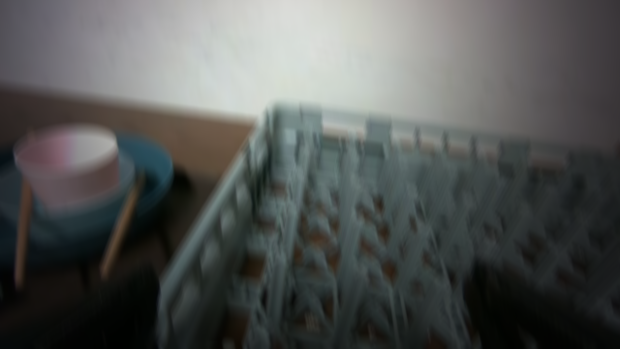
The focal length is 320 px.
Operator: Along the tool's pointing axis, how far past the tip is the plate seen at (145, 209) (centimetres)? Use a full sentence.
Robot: The forward distance from the fingertips along the gripper's pointing direction to the plate seen at (145, 209) is 18.1 cm.
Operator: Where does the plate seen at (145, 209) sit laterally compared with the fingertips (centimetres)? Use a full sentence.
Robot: Centering the tool tip on the plate seen at (145, 209) calls for a sideways translation of 15.3 cm to the left.
